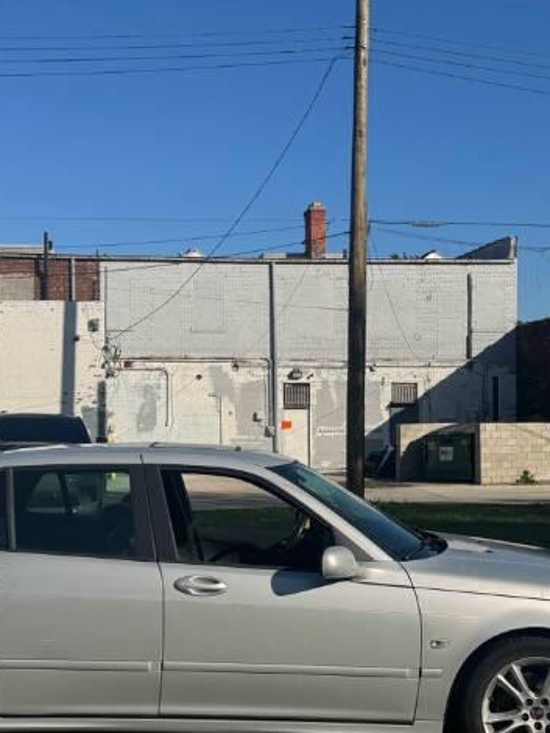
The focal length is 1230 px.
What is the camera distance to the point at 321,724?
17.1 ft

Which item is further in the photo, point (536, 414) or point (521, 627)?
point (536, 414)

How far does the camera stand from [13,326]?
32.9 m

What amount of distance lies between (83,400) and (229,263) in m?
7.66

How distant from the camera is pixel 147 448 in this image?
586 cm

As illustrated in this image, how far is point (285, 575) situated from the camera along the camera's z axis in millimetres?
5301

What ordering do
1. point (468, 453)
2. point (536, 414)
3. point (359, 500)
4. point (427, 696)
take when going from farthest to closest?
1. point (536, 414)
2. point (468, 453)
3. point (359, 500)
4. point (427, 696)

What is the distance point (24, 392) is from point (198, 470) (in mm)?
28030

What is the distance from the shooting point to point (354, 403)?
18.3 m

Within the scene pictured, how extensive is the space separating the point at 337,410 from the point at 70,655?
32.5 metres

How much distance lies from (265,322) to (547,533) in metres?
24.1

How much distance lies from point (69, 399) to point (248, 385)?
20.4ft

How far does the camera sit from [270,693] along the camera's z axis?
5.17 meters

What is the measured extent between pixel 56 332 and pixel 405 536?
2822 cm

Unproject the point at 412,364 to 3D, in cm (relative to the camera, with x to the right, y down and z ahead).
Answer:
(432, -3, 3919)

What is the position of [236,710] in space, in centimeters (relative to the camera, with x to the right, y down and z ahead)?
(-17, 147, 520)

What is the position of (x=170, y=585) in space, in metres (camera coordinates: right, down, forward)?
(-0.45, 0.94, 5.23)

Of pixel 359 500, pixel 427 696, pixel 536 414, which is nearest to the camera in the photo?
pixel 427 696

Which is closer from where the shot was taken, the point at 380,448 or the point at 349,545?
the point at 349,545

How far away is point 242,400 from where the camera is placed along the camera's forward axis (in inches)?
1474

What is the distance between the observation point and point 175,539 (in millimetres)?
5428

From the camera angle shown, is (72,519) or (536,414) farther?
(536,414)

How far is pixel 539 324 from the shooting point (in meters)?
37.8
